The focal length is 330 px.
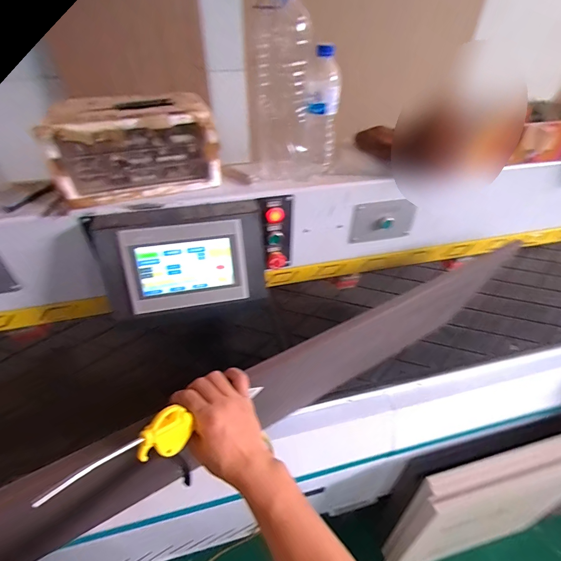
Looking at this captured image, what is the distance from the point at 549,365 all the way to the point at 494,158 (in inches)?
24.62

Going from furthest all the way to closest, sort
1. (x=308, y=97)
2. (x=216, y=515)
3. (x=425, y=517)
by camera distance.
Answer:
(x=216, y=515), (x=425, y=517), (x=308, y=97)

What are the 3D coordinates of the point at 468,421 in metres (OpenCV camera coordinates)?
(0.528, 0.395, 0.914)

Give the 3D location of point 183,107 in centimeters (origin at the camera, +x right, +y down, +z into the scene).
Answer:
(-17.5, -31.1, 58.4)

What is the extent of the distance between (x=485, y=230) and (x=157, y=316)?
79.8cm

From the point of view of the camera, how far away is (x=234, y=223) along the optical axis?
22.36 inches

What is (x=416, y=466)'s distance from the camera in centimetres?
96.6

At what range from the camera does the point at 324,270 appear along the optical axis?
30.88 inches

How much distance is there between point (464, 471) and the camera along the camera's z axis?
86.9 cm

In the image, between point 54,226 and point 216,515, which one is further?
point 216,515

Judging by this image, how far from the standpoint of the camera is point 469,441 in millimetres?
937

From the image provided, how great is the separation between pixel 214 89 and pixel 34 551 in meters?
1.814

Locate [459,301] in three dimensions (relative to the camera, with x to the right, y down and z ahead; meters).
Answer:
(0.474, 0.057, 0.862)

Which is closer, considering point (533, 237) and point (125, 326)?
point (125, 326)

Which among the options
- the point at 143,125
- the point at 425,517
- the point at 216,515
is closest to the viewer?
the point at 143,125

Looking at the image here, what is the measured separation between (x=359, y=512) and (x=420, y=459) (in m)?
0.491

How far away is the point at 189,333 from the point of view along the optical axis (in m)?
0.940

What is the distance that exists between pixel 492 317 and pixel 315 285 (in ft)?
1.868

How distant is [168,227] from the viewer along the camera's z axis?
1.816 ft

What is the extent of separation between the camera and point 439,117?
0.679m

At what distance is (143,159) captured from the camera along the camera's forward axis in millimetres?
568

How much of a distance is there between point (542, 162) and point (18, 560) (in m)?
1.257
